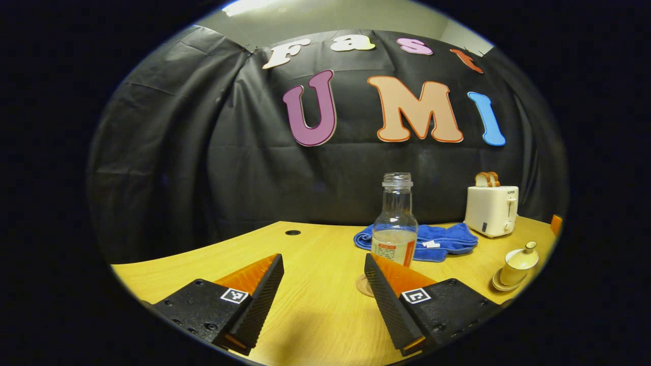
- What distance is there between the surface at (262,201) and the surface at (275,98)? Answer in cm.
- 54.3 centimeters
- Tell me if the surface at (262,201) is nearer to the camera than 200 centimeters. (yes/no)
- Yes
- Depth-wise, which is further back, the surface at (275,98) or the surface at (378,264)?
- The surface at (275,98)
- The surface at (207,143) or the surface at (433,275): which one is nearer the camera?
- The surface at (433,275)
- Is the surface at (301,156) set back farther from the camera than the surface at (349,251)? (yes/no)
- Yes
